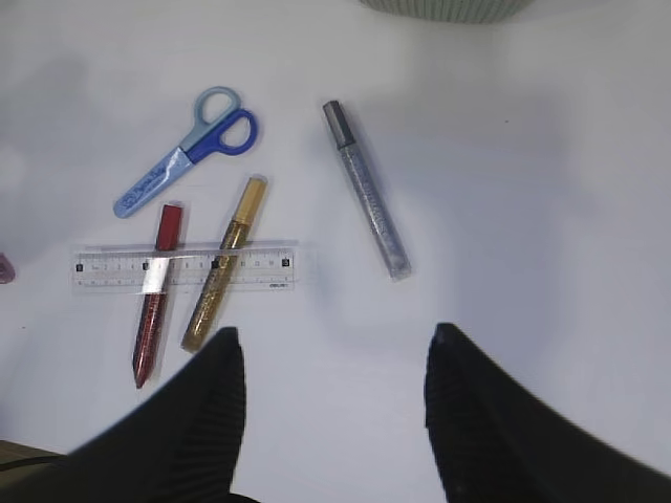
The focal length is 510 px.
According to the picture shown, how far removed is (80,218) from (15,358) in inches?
4.62

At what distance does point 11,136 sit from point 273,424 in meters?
0.295

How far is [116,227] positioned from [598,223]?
0.334 metres

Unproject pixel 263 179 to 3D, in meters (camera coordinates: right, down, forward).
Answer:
(-0.053, -0.037, 0.368)

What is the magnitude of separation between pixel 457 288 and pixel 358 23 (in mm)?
196

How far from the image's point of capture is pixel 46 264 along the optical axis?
0.390 meters

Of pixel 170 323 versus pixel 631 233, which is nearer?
pixel 631 233

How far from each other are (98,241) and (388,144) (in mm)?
225

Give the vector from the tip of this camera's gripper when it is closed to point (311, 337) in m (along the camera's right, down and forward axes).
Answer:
(-0.017, 0.049, 0.236)

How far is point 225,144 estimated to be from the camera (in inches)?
14.66

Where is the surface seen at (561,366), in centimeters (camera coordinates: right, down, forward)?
(14.3, 8.7, 33.3)

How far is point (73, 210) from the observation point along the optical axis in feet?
1.274

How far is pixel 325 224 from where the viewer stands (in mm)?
360

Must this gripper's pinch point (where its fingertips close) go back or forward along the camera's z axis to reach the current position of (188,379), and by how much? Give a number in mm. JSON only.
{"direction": "back", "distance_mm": 30}

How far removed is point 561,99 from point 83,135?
0.341 m

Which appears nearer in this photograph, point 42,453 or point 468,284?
point 468,284

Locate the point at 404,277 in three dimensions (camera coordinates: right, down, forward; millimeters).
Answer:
(45, 31, 348)

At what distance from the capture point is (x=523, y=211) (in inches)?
13.37

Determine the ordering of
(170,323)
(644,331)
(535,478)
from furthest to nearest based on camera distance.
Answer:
(170,323) → (644,331) → (535,478)

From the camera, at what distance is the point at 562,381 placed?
332mm

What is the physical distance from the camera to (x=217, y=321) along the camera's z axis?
1.209ft

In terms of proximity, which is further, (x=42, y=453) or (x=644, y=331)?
(x=42, y=453)

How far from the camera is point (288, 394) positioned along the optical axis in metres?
0.358

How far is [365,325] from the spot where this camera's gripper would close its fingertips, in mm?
235

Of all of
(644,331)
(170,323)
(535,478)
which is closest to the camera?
(535,478)

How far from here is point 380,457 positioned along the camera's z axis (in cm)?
34.8

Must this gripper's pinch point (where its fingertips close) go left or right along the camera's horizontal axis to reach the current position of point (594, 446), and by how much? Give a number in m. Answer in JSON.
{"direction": "right", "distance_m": 0.037}
